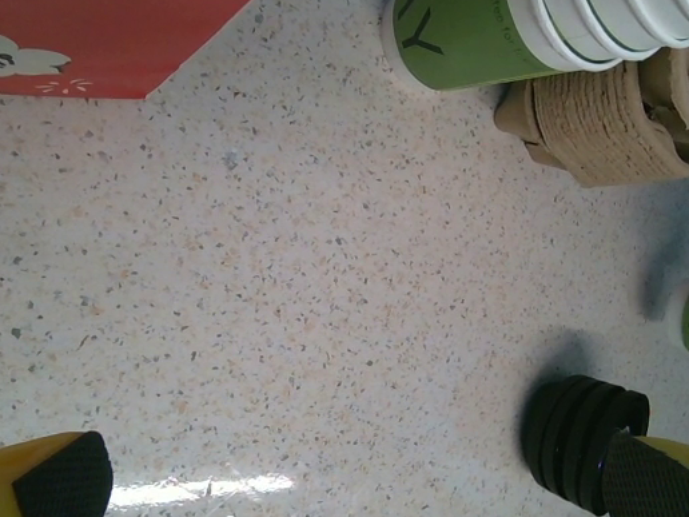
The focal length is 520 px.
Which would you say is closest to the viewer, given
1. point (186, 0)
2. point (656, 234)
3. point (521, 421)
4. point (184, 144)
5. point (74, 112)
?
point (186, 0)

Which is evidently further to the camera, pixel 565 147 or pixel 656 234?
pixel 656 234

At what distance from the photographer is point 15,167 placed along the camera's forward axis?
20.4cm

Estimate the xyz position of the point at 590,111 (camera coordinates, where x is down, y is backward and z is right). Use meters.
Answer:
(-0.078, -0.274, 0.130)

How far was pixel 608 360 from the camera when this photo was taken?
17.33 inches

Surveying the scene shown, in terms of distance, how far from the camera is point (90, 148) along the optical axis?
0.22 metres

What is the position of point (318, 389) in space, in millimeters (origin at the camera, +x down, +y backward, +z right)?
(72, -283, -14)

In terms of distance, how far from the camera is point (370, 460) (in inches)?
12.02

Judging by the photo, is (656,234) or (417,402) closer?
(417,402)

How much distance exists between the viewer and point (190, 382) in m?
0.24

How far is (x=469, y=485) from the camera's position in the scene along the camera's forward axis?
0.35 metres

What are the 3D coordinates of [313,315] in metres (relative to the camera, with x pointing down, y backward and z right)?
(0.031, -0.280, -0.017)

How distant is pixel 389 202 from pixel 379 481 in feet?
0.55

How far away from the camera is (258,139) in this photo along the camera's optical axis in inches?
10.18

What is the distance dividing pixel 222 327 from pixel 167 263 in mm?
41

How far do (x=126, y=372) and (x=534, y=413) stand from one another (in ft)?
0.91

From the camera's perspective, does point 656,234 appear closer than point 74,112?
No

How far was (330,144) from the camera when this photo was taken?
11.06 inches

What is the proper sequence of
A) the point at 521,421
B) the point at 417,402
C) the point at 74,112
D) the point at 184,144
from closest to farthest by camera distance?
1. the point at 74,112
2. the point at 184,144
3. the point at 417,402
4. the point at 521,421

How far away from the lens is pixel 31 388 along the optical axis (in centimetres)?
20.9

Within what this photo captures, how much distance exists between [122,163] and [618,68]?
238 mm

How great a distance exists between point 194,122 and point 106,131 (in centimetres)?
3.9

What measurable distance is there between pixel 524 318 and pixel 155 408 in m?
0.26
